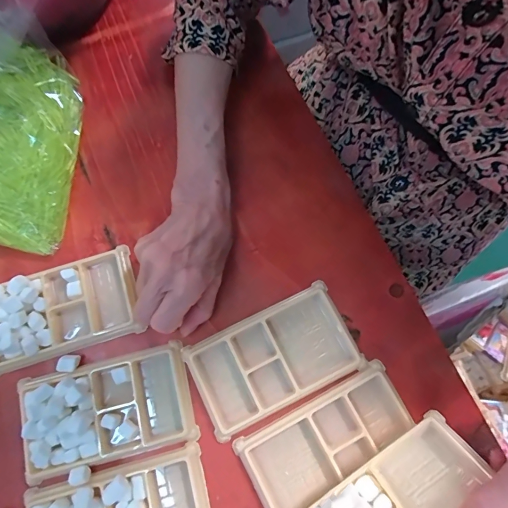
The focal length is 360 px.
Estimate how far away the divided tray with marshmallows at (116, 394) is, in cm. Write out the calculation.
Edge pixels: (21, 435), (189, 392)
Physical size ≈ 13.9 cm
Size in pixels = √((189 − 21)² + (435 − 392)²) = 173 px
Distance = focal length × physical size ÷ size in pixels = 360 × 13.9 ÷ 173 = 28.9 cm
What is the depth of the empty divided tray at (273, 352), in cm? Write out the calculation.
Edge pixels: (200, 395), (344, 323)
Physical size ≈ 13.5 cm
Size in pixels = √((344 − 200)² + (395 − 323)²) = 161 px
Distance = focal length × physical size ÷ size in pixels = 360 × 13.5 ÷ 161 = 30.2 cm
